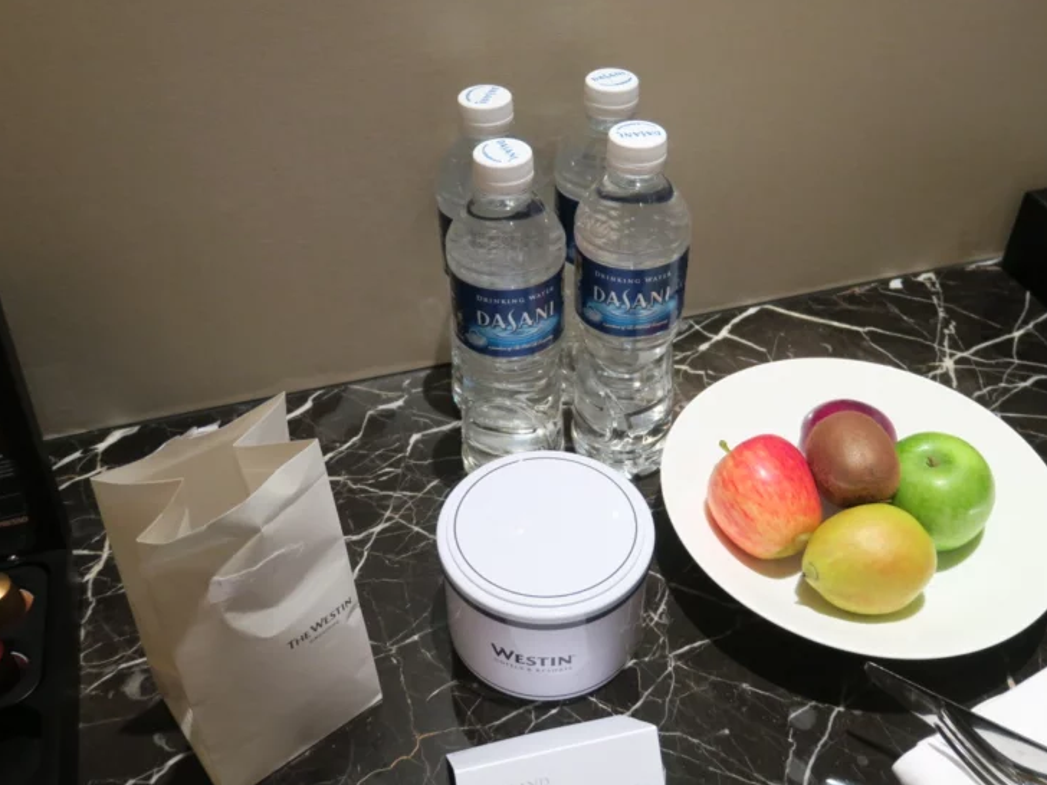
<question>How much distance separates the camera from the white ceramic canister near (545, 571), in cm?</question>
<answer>Roughly 71 cm</answer>
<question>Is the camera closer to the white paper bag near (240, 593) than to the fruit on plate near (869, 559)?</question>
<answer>Yes</answer>
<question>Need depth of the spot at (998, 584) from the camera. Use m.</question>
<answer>Roughly 0.78 m</answer>
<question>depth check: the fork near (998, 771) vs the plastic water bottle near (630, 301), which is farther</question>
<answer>The plastic water bottle</answer>
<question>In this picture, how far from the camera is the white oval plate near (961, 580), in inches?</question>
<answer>Roughly 31 in</answer>
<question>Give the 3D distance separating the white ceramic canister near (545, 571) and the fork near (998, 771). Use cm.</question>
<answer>Roughly 26 cm</answer>
